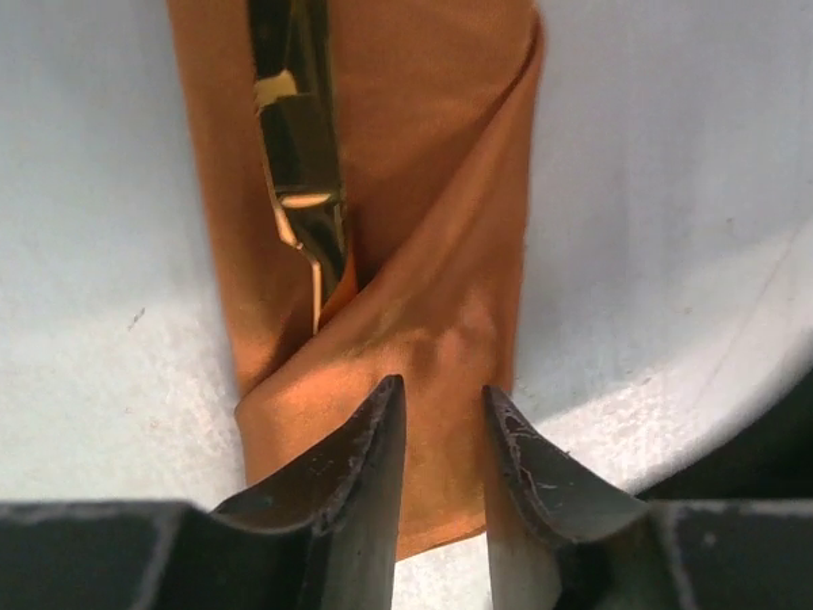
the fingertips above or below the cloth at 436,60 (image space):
below
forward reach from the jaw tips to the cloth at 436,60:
2.8 in
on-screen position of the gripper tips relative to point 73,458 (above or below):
above
